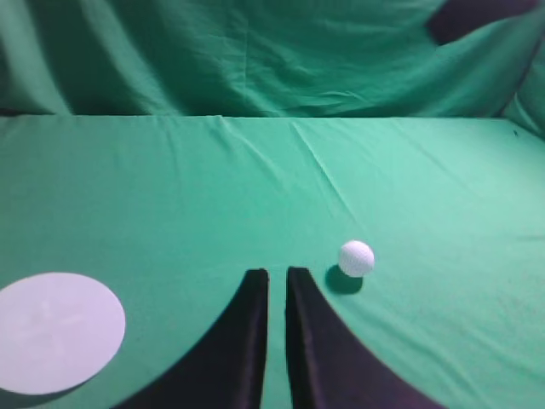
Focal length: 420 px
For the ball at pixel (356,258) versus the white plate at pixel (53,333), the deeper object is the ball.
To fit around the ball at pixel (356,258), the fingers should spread 3.8 cm.
